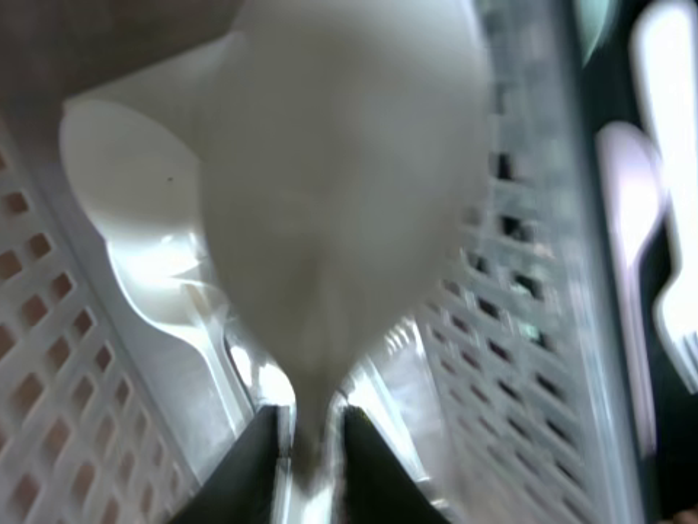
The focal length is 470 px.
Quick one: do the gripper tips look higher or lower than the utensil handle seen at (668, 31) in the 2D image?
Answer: lower
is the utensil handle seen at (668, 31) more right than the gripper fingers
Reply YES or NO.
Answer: YES
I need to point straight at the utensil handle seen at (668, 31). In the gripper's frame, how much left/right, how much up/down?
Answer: right: 13.1 centimeters, up: 7.3 centimeters
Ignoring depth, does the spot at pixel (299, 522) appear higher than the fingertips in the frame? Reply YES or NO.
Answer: NO
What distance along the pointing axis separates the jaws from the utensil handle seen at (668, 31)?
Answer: approx. 11.7 centimeters
